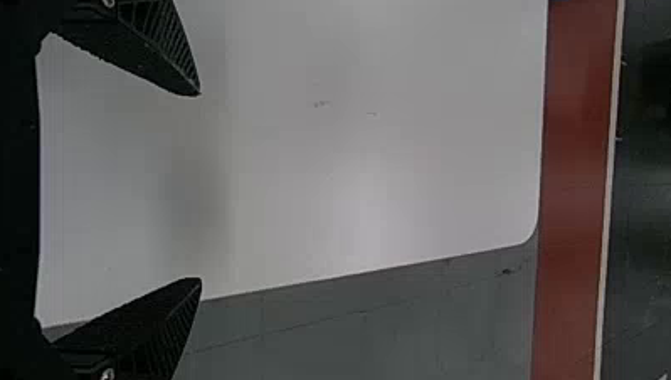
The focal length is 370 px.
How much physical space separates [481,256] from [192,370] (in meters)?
1.33

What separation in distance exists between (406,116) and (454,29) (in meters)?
0.11

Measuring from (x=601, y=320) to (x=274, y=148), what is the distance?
3.01 meters

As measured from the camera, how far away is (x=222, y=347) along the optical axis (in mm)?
1093

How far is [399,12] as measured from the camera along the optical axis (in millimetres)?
317

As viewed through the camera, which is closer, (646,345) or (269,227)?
(269,227)

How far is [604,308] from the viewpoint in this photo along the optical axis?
249.0 cm

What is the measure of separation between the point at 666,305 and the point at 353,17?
4.23m

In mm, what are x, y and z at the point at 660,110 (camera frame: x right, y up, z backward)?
(2628, 648, -2853)

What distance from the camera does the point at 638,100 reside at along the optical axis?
8.637 ft

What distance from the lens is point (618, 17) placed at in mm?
2397

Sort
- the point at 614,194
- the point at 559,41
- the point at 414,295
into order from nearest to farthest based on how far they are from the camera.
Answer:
the point at 414,295 < the point at 559,41 < the point at 614,194

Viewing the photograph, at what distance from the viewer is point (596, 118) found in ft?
7.54

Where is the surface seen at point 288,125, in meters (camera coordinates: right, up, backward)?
(-0.035, 0.048, -0.270)

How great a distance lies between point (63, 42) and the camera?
19.6 cm

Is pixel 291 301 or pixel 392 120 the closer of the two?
pixel 392 120

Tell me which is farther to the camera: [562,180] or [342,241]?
[562,180]

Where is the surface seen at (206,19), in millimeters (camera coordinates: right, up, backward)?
(-83, 110, -233)

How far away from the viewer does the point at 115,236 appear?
8.49 inches

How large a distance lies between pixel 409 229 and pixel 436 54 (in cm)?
17.0

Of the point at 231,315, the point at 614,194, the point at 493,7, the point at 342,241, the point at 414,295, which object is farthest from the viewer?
the point at 614,194

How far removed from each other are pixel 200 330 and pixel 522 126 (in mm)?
993

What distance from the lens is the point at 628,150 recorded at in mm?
2576
